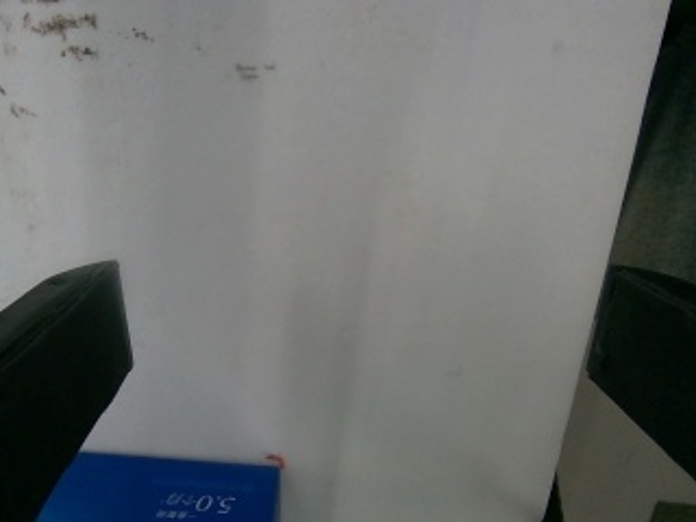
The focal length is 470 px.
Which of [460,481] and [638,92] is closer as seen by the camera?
[638,92]

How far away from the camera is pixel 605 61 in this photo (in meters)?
0.194

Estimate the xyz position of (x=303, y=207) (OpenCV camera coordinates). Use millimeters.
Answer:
(-20, -23, 205)

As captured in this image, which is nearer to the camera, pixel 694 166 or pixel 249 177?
pixel 249 177

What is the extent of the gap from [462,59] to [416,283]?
0.313 feet

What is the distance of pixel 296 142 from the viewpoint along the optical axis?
0.646ft

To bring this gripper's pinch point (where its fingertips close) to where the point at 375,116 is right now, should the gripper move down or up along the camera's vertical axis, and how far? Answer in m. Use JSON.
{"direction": "up", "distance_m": 0.067}

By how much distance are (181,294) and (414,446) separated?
14.0 cm

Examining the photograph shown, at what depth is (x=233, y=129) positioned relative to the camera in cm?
19.4

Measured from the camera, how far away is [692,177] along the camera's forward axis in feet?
1.192

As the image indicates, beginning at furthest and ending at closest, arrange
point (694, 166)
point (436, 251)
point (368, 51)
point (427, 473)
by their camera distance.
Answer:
point (694, 166)
point (427, 473)
point (436, 251)
point (368, 51)

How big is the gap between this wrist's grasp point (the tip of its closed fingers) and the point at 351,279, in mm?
102

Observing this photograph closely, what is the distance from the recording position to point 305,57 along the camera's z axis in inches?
7.37

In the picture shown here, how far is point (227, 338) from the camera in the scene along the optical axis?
222mm

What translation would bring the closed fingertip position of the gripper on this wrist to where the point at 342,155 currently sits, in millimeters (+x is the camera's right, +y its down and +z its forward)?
(-3, -52, 85)

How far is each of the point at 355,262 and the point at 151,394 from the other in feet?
0.403

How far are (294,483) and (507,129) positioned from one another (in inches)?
7.98

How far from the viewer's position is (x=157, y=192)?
20.0 cm

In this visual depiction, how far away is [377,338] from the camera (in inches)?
8.87

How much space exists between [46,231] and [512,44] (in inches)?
8.39

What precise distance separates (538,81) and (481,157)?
36 mm

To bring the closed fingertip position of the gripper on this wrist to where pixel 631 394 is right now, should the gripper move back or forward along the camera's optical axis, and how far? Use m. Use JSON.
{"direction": "back", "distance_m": 0.030}

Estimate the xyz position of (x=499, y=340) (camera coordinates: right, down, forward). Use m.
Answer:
(0.071, 0.037, 0.228)

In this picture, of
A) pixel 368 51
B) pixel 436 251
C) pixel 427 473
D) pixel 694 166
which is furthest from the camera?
pixel 694 166

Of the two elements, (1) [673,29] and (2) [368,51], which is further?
(1) [673,29]

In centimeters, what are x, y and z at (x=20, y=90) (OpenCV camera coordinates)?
(-13.6, -7.1, 18.5)

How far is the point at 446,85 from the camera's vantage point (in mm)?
193
